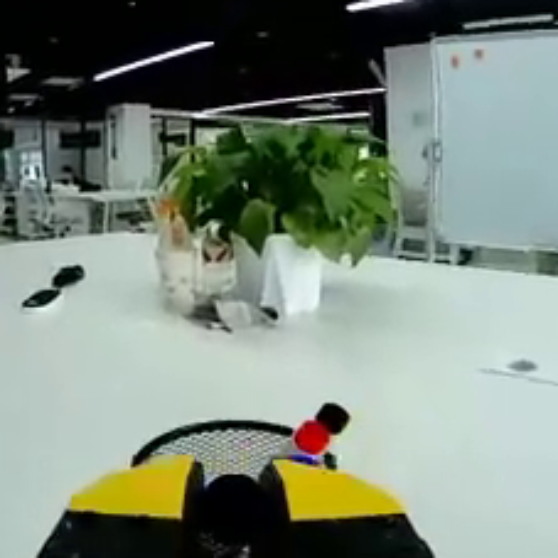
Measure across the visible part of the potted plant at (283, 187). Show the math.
Real size ≈ 24.5 cm
Edges: (237, 130), (339, 256)
Apparent size = √((339 − 237)² + (256 − 130)²) = 162 px
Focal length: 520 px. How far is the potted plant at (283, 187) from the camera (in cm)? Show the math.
Distance = focal length × real size ÷ apparent size = 520 × 24.5 ÷ 162 = 78.6 cm
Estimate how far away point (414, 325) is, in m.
0.717
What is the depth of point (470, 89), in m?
1.294
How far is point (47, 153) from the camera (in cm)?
579.0
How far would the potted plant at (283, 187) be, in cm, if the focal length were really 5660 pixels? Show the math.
Distance = focal length × real size ÷ apparent size = 5660 × 24.5 ÷ 162 = 856.0 cm
